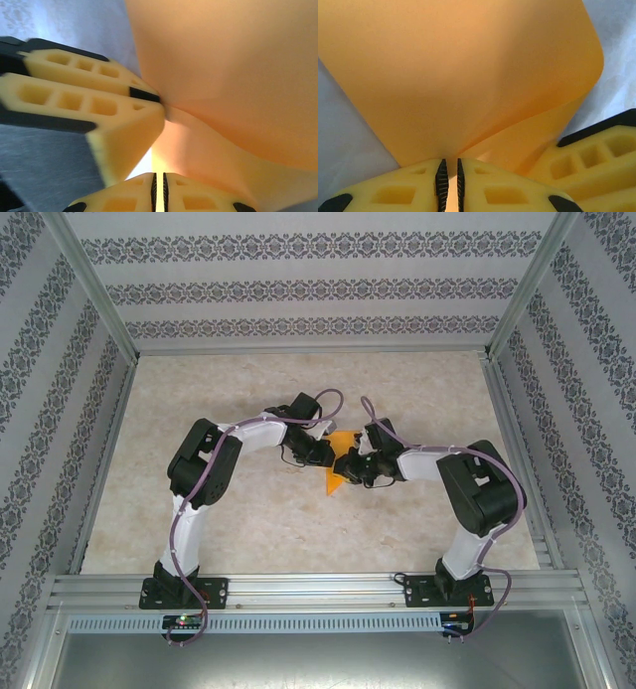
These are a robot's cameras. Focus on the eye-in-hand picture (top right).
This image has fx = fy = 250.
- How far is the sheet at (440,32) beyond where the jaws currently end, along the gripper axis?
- 0.9 centimetres or so.
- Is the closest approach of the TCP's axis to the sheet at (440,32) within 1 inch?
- No
